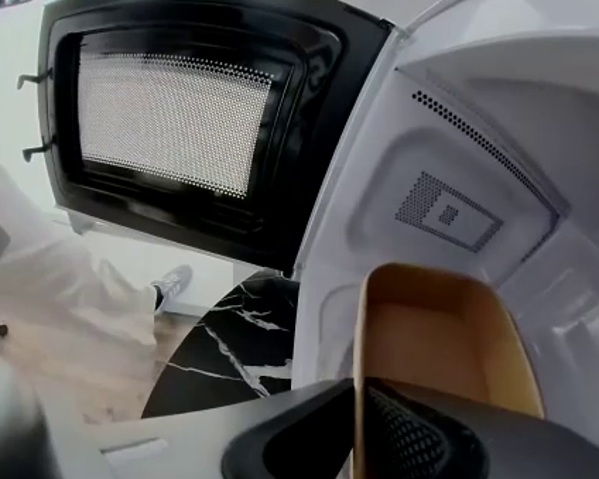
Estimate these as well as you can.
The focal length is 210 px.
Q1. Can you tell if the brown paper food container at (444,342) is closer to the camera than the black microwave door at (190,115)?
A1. yes

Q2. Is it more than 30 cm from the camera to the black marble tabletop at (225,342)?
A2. no

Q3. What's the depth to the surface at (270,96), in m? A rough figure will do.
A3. 0.16 m

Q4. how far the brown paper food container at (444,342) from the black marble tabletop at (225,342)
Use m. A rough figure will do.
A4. 0.19 m

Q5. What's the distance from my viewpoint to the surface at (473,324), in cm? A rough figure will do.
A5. 12 cm

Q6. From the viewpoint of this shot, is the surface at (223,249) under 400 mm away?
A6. yes

